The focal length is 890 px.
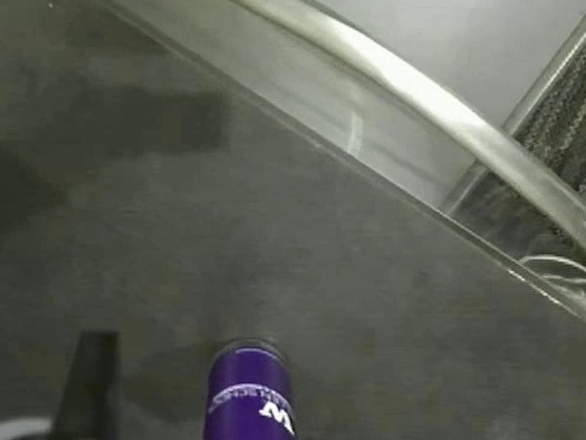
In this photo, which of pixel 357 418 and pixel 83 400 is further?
pixel 357 418

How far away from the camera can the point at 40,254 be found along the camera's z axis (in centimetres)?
48.9

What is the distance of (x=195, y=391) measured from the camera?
0.516 meters

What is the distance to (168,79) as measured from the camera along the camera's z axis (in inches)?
18.29

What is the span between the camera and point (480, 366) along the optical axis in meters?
0.521

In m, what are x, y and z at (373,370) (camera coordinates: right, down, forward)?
(0.046, 0.088, 0.518)

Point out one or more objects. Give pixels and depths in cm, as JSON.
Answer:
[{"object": "bottle", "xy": [251, 427], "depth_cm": 41.0}]

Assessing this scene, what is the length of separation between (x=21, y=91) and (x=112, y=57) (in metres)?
0.053

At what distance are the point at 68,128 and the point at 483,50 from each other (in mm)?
1012

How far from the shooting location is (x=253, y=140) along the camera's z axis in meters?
0.476

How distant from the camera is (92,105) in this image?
467mm

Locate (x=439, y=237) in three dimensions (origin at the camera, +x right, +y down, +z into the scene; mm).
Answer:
(79, 10, 497)

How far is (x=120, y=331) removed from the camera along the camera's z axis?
1.653ft

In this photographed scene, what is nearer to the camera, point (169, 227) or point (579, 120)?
point (169, 227)

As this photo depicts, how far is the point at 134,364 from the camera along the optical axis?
1.673ft

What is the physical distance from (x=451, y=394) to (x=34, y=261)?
253 mm

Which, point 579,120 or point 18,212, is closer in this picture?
point 18,212

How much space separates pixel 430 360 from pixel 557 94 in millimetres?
945
